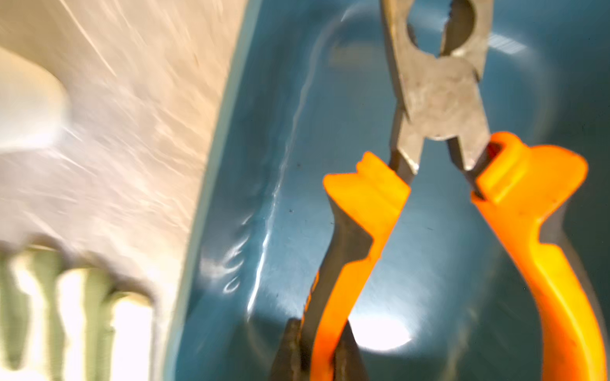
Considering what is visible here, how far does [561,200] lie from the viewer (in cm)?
6.1

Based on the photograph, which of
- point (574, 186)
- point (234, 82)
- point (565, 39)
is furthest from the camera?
point (565, 39)

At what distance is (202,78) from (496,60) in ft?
0.57

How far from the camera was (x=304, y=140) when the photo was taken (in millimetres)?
161

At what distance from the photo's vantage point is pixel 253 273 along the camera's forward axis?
0.572 feet

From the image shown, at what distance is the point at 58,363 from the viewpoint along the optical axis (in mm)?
189

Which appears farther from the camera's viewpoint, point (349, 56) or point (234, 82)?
point (349, 56)

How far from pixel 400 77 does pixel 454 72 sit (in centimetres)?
1.5

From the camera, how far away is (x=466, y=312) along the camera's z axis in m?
0.16

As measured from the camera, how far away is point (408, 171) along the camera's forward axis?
0.228ft

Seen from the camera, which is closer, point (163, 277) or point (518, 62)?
point (518, 62)

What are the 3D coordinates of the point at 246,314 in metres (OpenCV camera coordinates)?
(-0.039, 0.077, 0.177)

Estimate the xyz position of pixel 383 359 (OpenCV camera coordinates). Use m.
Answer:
(0.050, 0.101, 0.167)

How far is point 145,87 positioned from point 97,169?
63mm

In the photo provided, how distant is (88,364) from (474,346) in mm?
252

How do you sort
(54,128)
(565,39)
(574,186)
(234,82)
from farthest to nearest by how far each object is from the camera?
(54,128) → (565,39) → (234,82) → (574,186)

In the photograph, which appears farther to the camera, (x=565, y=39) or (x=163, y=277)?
(x=163, y=277)

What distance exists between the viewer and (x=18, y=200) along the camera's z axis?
0.19 m

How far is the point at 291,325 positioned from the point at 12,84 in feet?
0.63

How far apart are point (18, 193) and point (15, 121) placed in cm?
7.0

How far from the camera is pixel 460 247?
0.15m

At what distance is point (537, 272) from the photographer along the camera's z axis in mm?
64

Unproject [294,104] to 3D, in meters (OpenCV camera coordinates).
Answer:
(-0.006, -0.050, 0.160)
